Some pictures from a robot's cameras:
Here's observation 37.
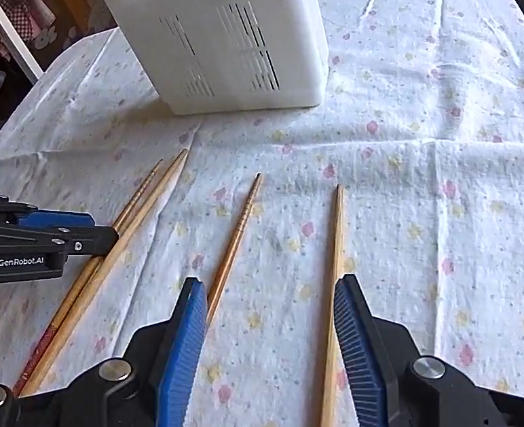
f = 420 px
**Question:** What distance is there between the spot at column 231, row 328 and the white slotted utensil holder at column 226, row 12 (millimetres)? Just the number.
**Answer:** 190

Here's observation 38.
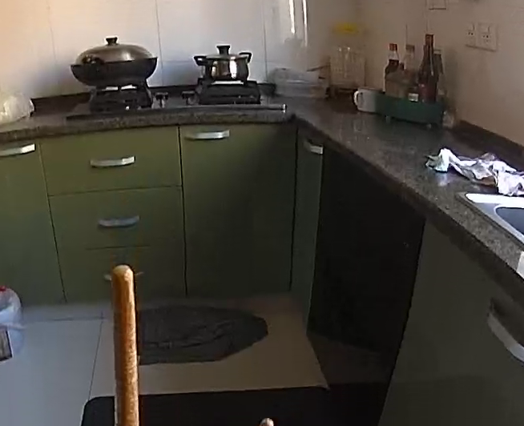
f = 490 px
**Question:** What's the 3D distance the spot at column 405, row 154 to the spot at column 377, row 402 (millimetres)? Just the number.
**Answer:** 582

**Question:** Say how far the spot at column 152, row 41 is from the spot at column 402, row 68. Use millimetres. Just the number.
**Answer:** 1016

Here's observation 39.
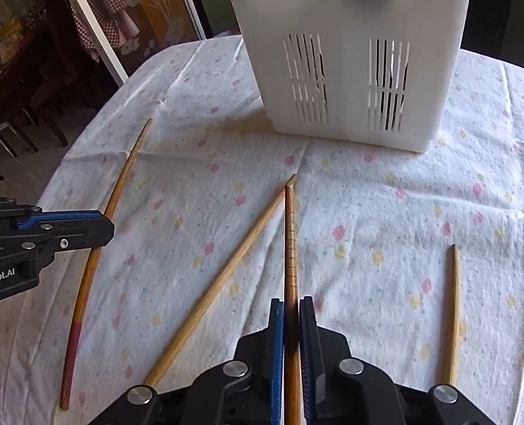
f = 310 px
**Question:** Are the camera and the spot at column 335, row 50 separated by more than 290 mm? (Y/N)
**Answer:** N

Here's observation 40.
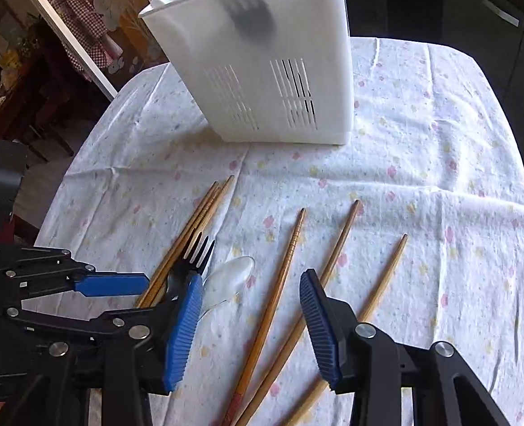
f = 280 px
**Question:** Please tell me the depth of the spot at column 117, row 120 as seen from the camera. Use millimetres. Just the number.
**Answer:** 378

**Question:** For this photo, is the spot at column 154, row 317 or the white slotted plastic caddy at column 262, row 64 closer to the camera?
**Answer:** spot at column 154, row 317

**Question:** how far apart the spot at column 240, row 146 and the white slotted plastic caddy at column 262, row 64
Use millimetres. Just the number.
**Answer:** 105

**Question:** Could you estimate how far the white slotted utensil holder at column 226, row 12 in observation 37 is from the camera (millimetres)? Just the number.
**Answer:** 242

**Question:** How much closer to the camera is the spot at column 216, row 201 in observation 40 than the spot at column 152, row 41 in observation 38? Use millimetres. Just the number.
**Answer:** 1763

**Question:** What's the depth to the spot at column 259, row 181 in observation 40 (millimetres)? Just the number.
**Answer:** 243

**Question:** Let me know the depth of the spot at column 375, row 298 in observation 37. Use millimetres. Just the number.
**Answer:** 206

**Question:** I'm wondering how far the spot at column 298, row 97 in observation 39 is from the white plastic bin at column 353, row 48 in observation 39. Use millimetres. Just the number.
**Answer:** 60

